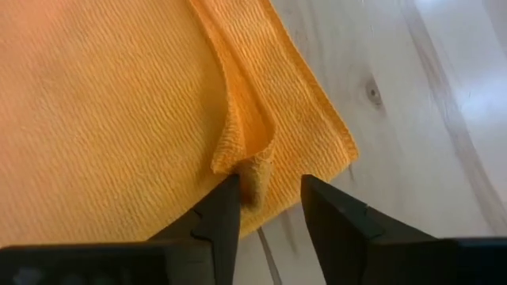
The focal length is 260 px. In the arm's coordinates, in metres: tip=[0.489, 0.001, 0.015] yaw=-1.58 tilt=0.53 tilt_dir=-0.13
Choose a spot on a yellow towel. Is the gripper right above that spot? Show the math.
Yellow towel: pixel (162, 97)
Where the gripper would land: (273, 185)
Gap right in the image ≈ -0.052 m
Gap up in the image ≈ 0.040 m
Image right, in the arm's axes = (cos(yaw), sin(yaw)) = (cos(-1.58), sin(-1.58)) = (-0.009, -1.000)
Image up, in the arm's axes = (-sin(yaw), cos(yaw)) = (1.000, -0.009)
Move = gap right * image right + gap up * image up = -0.052 * (-0.009, -1.000) + 0.040 * (1.000, -0.009) = (0.040, 0.052) m
New position = tip + move = (0.489, 0.001) + (0.040, 0.052) = (0.529, 0.053) m
Distance to move = sqrt(0.040^2 + 0.052^2) = 0.066 m
Lined up (within 0.02 m)? 0.066 >= 0.02, so no
